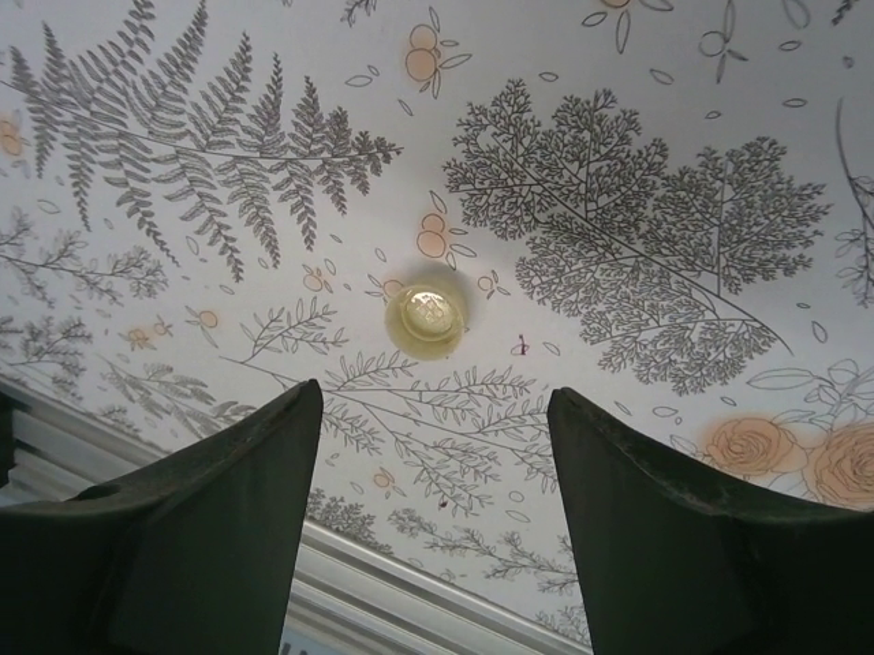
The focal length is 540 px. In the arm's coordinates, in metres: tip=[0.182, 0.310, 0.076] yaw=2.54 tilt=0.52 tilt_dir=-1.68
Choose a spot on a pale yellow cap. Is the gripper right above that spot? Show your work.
Pale yellow cap: pixel (428, 314)
Where the gripper would land: (478, 312)
Error right in the picture ≈ -0.020 m
Error up in the picture ≈ -0.001 m
Picture right, in the arm's axes = (cos(yaw), sin(yaw)) = (cos(2.54), sin(2.54)) = (-0.824, 0.566)
Picture up, in the arm's axes = (-sin(yaw), cos(yaw)) = (-0.566, -0.824)
Move = error right × picture right + error up × picture up = -0.020 × (-0.824, 0.566) + (-0.001) × (-0.566, -0.824) = (0.017, -0.010) m
Goal = tip + move = (0.182, 0.310) + (0.017, -0.010) = (0.199, 0.300) m
Length of the move = √(0.017² + (-0.010)²) = 0.01972 m
Lined up (within 0.02 m)? 0.01972 < 0.02, so yes
